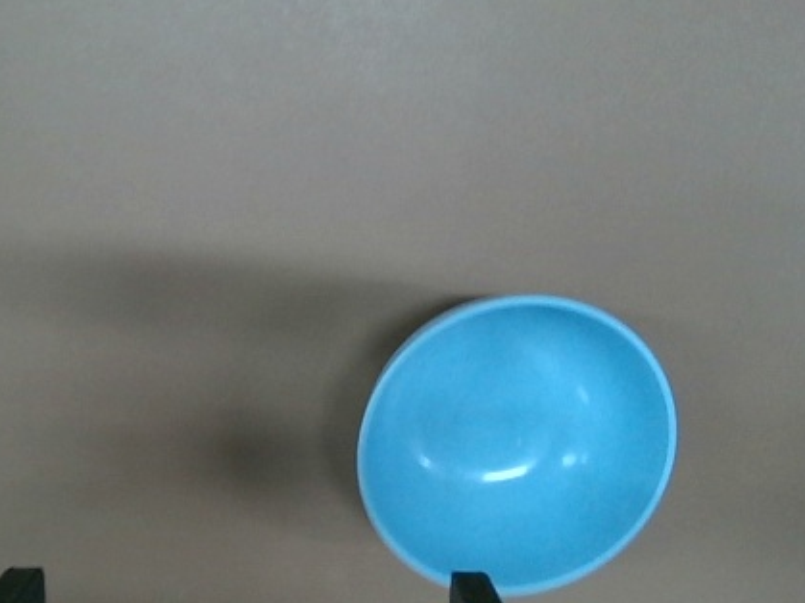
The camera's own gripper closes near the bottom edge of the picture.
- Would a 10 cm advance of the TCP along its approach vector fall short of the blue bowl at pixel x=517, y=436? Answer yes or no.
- yes
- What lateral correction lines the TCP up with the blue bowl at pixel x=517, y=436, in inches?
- 4.6 in to the right
